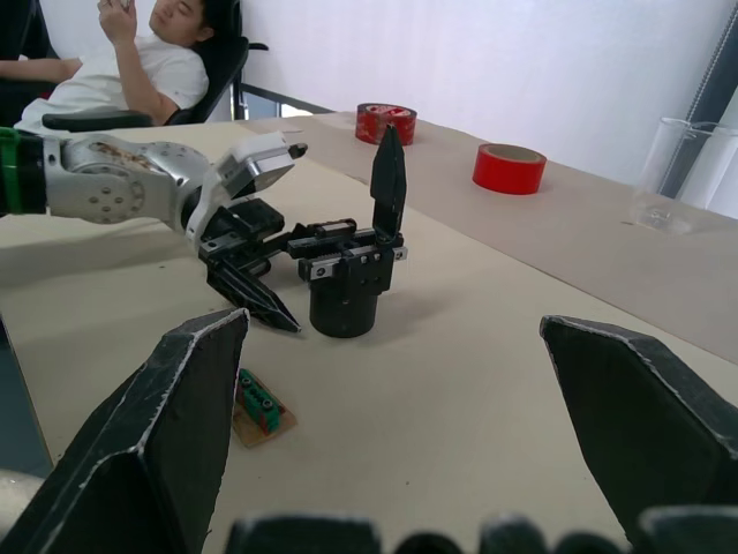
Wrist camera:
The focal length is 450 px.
1. How much distance separates the camera from the surface at (195, 376)? Tell me briefly.
Close to 73 millimeters.
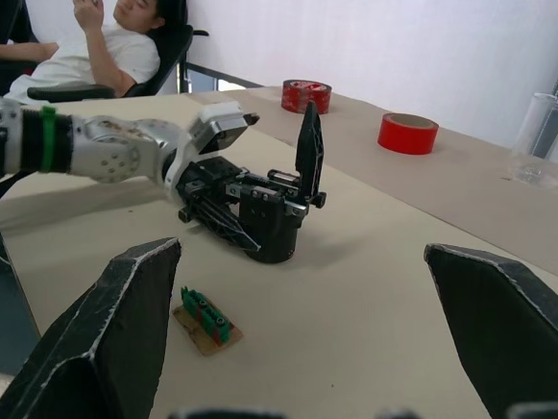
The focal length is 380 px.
2. How much distance separates the camera from the person at (100, 39)? Tell me briefly.
Close to 1286 millimeters.
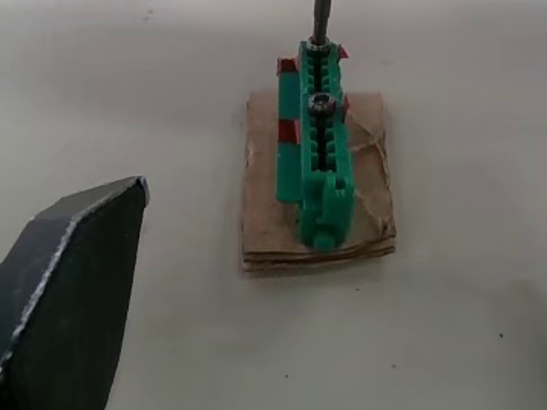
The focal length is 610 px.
3. How much distance separates the camera from the surface at (221, 389)? Tell me briefly.
Close to 93 millimeters.
